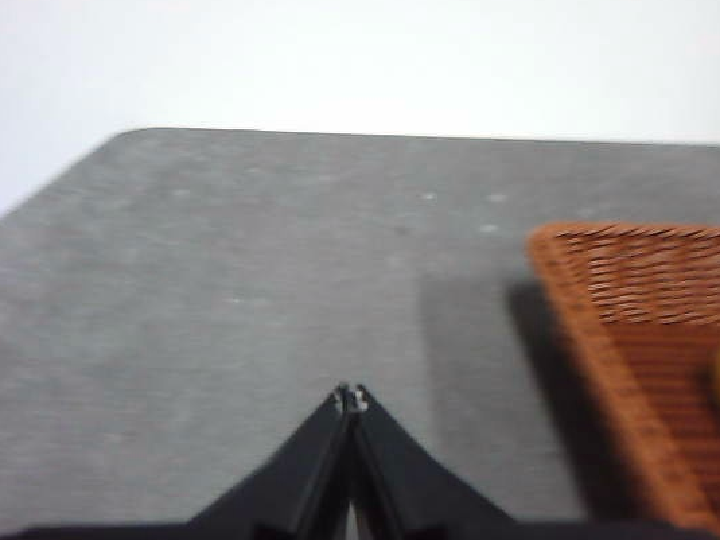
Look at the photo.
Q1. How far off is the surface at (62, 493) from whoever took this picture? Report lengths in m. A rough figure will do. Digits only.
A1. 0.26

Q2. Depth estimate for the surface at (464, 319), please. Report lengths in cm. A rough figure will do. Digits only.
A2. 40

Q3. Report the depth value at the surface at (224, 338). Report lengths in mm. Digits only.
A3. 368

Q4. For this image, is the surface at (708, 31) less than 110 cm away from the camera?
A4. Yes

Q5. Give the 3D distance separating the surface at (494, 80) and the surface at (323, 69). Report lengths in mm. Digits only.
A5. 200

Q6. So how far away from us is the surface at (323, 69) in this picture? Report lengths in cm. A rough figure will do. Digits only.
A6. 71

